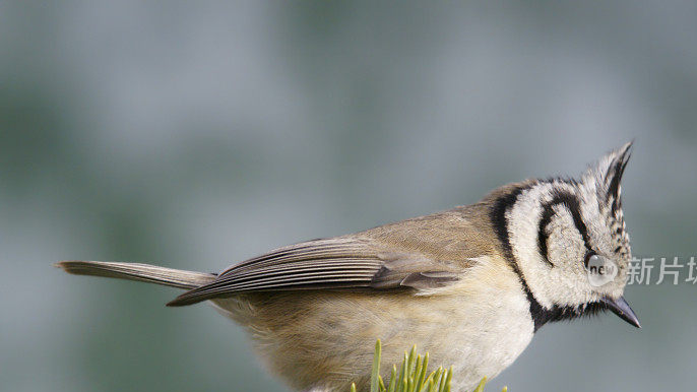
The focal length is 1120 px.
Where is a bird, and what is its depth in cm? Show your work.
Location: (423, 288)
Opposite edges: (69, 272), (626, 244)
Span in the image = sqrt((626 - 69)^2 + (272 - 244)^2) = 558 px
Actual span: about 11.0 cm
Distance = focal length * actual span / span in the image = 1120 * 11.0 / 558 = 22.1 cm
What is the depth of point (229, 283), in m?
0.225
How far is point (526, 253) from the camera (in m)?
0.226
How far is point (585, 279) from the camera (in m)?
0.227
